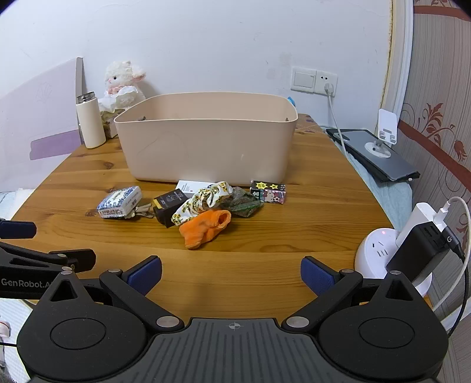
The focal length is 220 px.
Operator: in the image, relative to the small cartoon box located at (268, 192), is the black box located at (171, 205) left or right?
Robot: left
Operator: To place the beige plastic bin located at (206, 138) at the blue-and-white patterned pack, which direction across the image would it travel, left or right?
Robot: left
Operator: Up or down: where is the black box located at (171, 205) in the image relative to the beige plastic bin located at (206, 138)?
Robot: down
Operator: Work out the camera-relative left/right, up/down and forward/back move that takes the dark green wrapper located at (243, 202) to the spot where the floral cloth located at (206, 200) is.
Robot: left by 1.7 inches, then up by 0.0 inches, then back by 1.5 inches
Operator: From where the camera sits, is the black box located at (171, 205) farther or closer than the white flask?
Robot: closer
